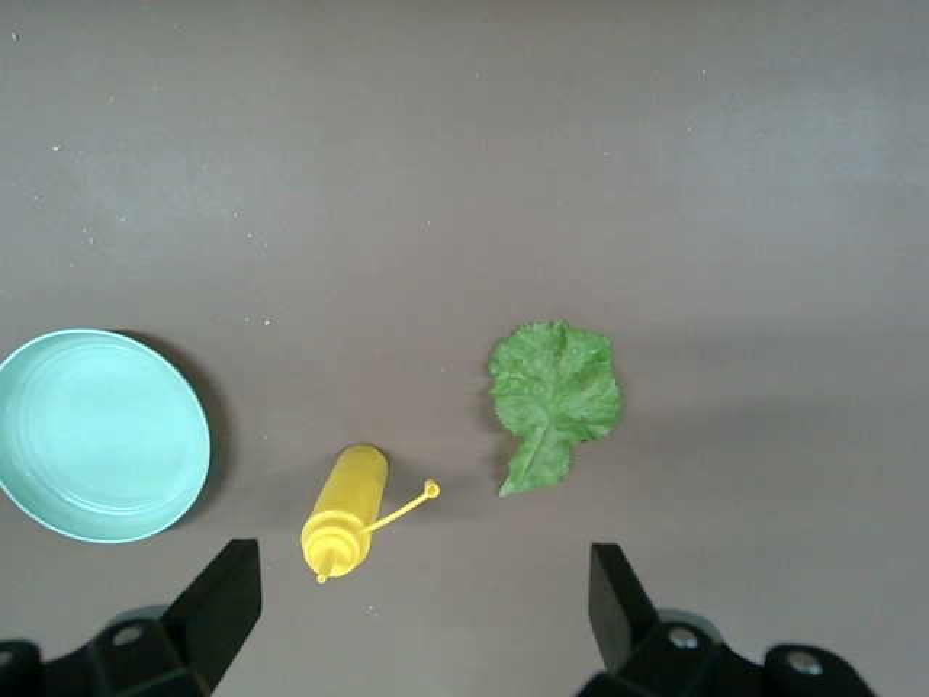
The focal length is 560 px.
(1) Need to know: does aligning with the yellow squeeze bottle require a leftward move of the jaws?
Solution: yes
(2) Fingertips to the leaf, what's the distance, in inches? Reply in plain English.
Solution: The gap between the jaw tips and the leaf is about 13.7 inches.
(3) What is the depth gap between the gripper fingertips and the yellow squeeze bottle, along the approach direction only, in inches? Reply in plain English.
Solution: Ignoring sideways offset, the yellow squeeze bottle is ahead of the fingertips along the gripper's axis by 8.2 inches.
